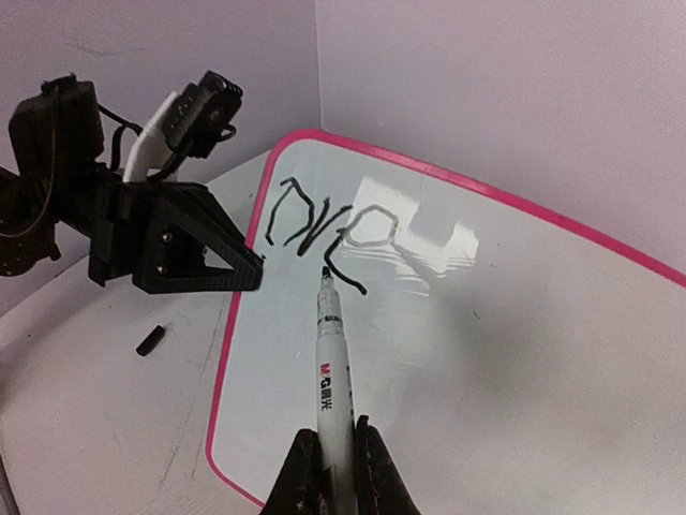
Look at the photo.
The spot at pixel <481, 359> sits 17 centimeters from the camera.
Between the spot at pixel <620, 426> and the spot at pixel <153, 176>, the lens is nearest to the spot at pixel <620, 426>.
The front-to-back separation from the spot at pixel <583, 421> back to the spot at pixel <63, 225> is 31 centimeters.
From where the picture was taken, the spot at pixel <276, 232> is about 21 centimeters away.
